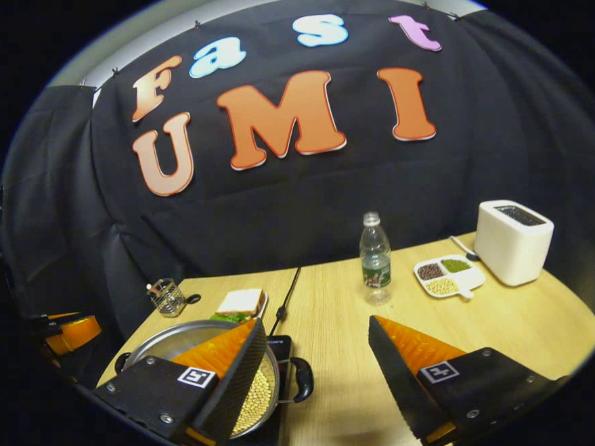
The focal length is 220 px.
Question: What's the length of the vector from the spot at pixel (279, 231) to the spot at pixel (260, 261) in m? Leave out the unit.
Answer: 0.157

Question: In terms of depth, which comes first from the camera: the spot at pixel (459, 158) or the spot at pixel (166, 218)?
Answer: spot at pixel (459, 158)

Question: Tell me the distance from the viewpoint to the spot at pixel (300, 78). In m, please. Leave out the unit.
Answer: 0.518

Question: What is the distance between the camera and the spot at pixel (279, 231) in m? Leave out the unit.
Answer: 0.711

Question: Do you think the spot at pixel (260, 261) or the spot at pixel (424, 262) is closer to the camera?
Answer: spot at pixel (424, 262)

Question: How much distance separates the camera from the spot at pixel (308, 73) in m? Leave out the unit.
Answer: 0.510

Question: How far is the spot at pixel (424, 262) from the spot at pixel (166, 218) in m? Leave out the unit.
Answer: 0.880

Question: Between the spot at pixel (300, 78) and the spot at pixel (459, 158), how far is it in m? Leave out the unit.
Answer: 0.603

